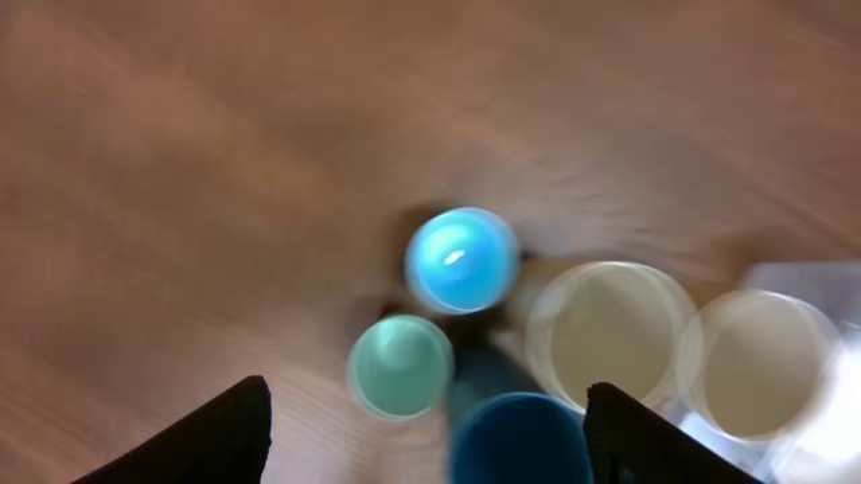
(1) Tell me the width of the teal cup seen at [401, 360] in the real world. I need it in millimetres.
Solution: 78 millimetres or so.
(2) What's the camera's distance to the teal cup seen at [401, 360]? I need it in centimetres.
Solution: Around 34.7 centimetres.
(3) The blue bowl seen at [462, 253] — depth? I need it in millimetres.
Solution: The blue bowl seen at [462, 253] sits about 350 millimetres away.
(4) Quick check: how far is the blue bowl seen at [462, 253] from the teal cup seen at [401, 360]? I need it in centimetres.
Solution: ~9.8 centimetres
